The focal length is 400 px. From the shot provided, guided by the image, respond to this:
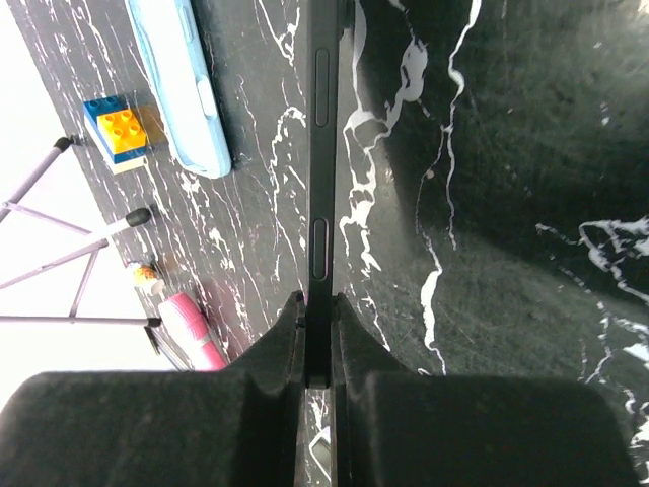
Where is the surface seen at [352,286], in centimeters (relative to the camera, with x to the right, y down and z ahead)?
(1.6, 2.2, 22.9)

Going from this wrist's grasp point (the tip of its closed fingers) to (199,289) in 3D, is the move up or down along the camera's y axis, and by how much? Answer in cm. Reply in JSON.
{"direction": "down", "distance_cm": 3.0}

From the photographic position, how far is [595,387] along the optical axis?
5.54 inches

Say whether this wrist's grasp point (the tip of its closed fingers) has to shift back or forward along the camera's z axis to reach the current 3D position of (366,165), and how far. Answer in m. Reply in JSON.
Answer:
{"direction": "forward", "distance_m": 0.030}

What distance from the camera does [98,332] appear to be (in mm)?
887

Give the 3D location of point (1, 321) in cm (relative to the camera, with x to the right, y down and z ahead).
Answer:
(-47.8, 10.9, 58.1)

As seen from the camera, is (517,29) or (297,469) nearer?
(297,469)

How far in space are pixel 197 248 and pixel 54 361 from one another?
66.4 cm

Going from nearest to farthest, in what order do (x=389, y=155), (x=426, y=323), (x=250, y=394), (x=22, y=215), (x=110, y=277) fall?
1. (x=250, y=394)
2. (x=389, y=155)
3. (x=426, y=323)
4. (x=22, y=215)
5. (x=110, y=277)

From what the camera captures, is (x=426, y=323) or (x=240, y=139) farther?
(x=240, y=139)

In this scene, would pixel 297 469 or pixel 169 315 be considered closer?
pixel 297 469

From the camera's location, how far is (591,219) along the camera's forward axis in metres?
0.119

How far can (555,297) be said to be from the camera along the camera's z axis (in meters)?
0.138

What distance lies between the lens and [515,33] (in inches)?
4.44

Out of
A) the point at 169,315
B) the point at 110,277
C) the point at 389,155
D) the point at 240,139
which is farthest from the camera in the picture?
the point at 110,277

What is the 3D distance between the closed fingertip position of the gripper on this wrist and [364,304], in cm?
8.3

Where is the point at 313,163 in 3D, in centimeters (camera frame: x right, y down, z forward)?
(-0.3, -2.1, 10.2)

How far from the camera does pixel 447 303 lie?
0.178 metres

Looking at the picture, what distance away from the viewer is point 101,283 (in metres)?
0.849

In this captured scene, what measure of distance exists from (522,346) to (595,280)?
44 mm

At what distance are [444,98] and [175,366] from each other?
926mm

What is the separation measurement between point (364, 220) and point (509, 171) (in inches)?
3.09

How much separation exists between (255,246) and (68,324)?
524 mm

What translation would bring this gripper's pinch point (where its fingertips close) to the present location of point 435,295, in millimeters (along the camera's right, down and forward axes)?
(52, 2, 33)

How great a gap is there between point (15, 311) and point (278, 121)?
0.801 metres

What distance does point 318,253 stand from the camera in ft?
0.357

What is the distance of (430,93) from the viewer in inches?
5.53
